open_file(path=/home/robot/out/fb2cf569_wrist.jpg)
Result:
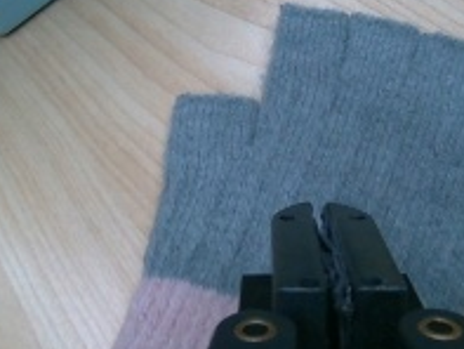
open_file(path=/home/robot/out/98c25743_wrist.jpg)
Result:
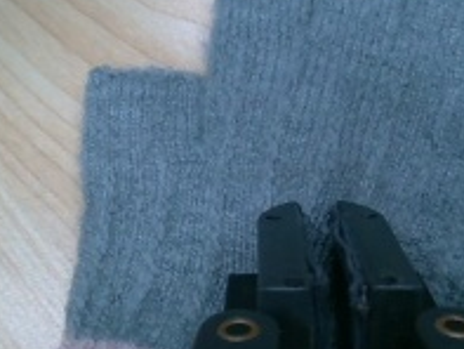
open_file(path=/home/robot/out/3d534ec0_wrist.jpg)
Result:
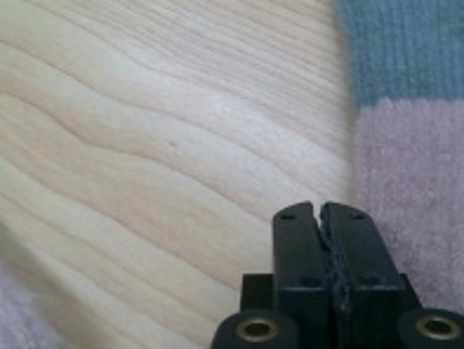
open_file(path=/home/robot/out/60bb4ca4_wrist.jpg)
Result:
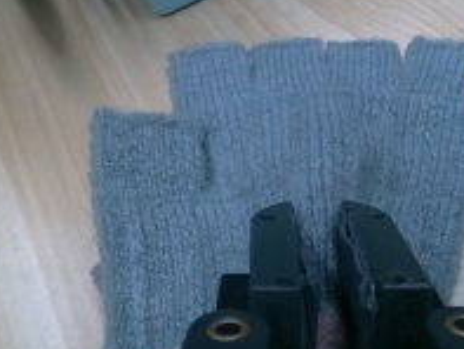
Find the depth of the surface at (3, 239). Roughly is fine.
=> 213 mm.
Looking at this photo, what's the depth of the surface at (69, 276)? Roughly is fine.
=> 199 mm.
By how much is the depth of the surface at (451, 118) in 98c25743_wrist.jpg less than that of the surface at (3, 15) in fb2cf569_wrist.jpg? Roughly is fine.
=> 109 mm.
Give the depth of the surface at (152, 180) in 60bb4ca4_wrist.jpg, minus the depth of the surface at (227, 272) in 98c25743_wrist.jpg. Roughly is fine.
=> 68 mm.
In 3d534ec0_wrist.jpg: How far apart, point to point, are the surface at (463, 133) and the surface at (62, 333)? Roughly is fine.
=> 106 mm.
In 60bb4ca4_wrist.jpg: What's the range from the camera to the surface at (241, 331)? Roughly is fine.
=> 68 mm.
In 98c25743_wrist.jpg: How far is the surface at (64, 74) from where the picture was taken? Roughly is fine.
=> 143 mm.
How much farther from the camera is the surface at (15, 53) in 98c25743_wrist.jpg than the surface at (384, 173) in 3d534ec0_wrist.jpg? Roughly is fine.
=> 30 mm.
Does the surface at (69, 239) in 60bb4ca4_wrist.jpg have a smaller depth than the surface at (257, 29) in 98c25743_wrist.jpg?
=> No.
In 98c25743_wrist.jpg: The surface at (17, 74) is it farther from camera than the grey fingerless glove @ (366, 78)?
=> Yes.
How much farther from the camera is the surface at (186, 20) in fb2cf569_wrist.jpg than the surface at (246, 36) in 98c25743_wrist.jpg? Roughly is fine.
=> 81 mm.
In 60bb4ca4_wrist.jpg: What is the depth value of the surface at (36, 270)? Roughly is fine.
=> 204 mm.
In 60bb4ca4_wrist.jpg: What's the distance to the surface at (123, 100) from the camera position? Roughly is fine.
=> 243 mm.
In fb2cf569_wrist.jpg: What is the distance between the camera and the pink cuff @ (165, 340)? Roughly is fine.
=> 150 mm.
